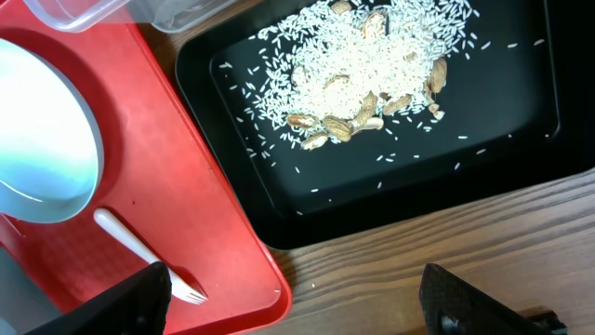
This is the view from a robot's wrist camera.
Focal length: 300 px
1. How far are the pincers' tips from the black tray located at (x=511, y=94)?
0.23 m
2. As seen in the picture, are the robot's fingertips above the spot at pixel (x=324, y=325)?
Yes
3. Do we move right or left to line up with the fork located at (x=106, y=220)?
Left
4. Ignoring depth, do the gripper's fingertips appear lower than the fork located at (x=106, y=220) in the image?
Yes
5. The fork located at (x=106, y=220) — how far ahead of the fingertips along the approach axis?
0.19 m
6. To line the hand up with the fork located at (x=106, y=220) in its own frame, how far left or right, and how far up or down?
0.20 m to the left; 0.11 m down
